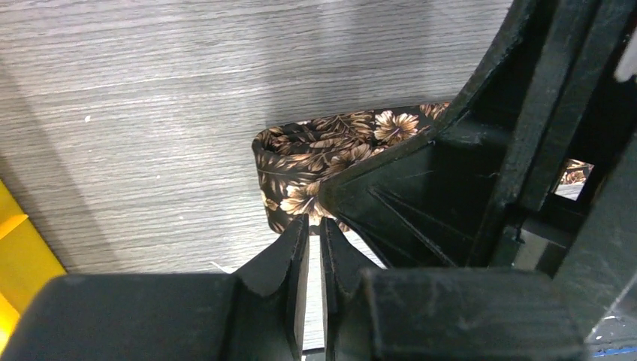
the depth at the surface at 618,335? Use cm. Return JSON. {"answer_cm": 7.2}
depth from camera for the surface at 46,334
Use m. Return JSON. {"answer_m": 0.030}
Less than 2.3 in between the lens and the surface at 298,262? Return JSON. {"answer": false}
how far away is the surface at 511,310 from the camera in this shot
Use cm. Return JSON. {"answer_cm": 3.2}
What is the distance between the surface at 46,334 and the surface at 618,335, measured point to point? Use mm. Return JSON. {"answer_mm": 104}
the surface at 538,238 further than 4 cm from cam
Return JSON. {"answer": true}
